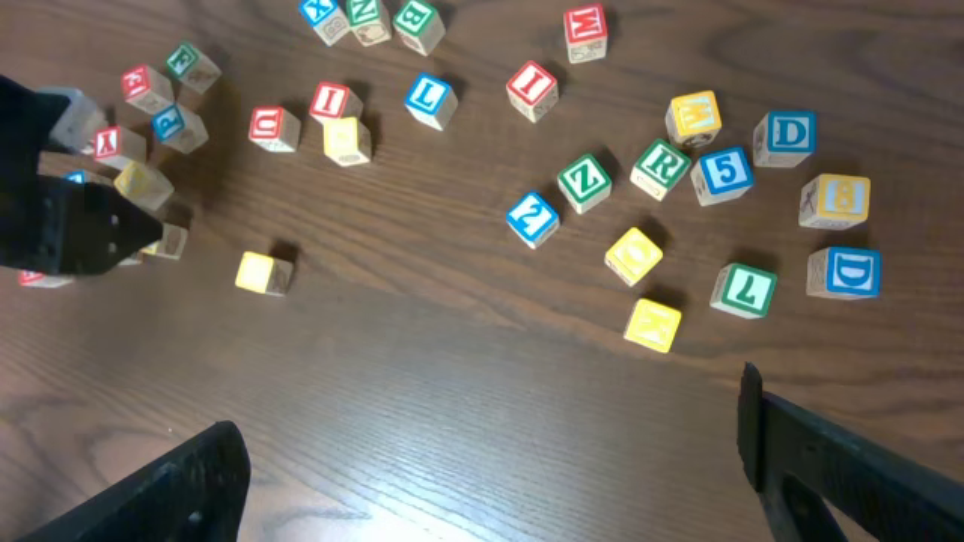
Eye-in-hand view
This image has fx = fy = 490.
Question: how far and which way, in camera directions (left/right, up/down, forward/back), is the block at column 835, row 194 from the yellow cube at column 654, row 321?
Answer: Right 11.9cm, then up 8.7cm, then back 1.2cm.

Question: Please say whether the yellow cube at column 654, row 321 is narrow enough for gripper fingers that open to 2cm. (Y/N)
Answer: N.

